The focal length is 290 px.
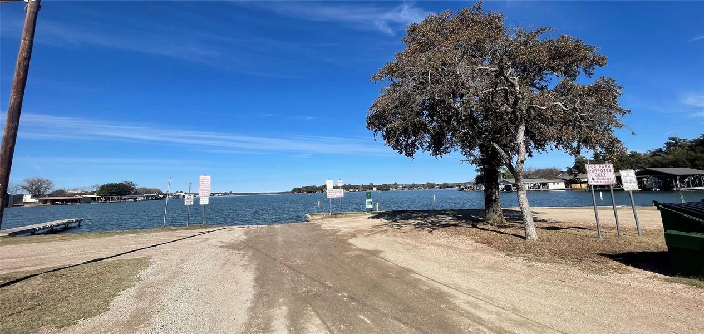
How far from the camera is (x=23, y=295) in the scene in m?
5.30

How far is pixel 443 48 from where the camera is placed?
11.4 metres

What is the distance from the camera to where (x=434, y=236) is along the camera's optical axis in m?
11.0

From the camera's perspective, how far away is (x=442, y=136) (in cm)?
1424

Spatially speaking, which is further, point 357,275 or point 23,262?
point 23,262

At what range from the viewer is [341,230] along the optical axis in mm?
14109

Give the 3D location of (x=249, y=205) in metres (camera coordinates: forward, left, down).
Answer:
(61.31, 21.87, 8.22)

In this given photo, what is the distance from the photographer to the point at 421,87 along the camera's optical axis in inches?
440

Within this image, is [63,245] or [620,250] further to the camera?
[63,245]

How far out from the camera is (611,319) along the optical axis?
3846 millimetres

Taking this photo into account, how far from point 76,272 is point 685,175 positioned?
8250cm

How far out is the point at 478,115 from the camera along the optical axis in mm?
12352

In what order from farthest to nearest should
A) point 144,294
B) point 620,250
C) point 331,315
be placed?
point 620,250 → point 144,294 → point 331,315

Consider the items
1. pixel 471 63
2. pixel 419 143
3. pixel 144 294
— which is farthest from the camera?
pixel 419 143

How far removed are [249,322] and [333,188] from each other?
62.2ft

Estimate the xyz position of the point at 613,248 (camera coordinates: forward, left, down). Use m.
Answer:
(7.89, -7.15, 2.23)

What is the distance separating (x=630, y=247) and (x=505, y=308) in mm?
6527

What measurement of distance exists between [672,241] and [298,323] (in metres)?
6.98

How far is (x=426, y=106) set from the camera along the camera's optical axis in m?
13.2

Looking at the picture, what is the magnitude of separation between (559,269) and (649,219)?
12.4m

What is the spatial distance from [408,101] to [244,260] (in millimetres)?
8233

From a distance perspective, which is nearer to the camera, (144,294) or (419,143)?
(144,294)

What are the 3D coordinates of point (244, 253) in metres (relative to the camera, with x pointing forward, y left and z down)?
(9.23, 3.45, 2.75)
